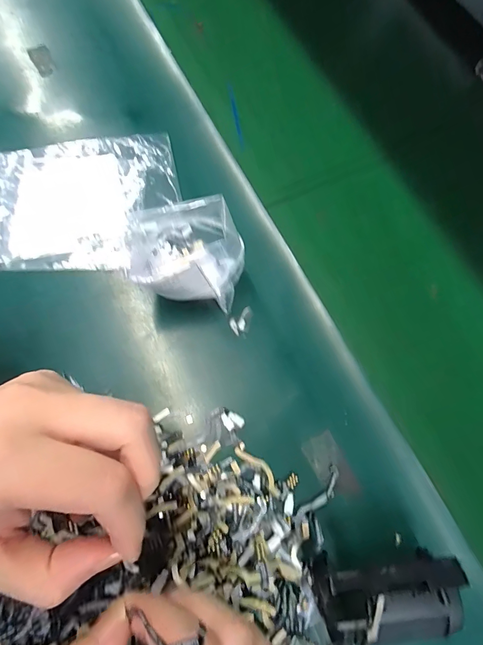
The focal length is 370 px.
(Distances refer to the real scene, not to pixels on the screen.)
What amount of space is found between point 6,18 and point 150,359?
36.3 cm

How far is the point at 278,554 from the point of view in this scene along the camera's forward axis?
0.720 ft

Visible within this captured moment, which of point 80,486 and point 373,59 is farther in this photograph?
point 373,59

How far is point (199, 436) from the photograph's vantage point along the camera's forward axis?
239 millimetres

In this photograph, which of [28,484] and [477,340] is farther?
[477,340]

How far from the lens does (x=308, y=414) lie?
25.0 centimetres

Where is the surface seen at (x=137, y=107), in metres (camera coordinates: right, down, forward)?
(-0.090, -0.185, 0.321)

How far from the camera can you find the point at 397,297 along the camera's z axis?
0.59m

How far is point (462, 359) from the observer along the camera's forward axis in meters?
0.55

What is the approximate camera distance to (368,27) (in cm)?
63.1

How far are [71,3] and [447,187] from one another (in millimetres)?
494

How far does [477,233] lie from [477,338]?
15.0 centimetres

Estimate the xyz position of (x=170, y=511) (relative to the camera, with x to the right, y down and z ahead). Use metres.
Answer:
(-0.040, 0.108, 0.212)

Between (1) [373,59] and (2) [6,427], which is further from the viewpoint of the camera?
(1) [373,59]

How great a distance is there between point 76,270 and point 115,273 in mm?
28

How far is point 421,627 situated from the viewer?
188 millimetres

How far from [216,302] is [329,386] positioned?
0.10 m

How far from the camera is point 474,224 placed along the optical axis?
522 millimetres

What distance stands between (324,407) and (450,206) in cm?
43.2

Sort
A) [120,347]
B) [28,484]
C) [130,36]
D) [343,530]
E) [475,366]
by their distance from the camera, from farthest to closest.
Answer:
[475,366] > [130,36] > [120,347] > [343,530] > [28,484]

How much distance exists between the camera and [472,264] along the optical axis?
0.54 m

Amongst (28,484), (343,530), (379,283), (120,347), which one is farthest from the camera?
(379,283)

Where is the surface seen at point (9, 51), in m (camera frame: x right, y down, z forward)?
(-0.210, -0.245, 0.337)
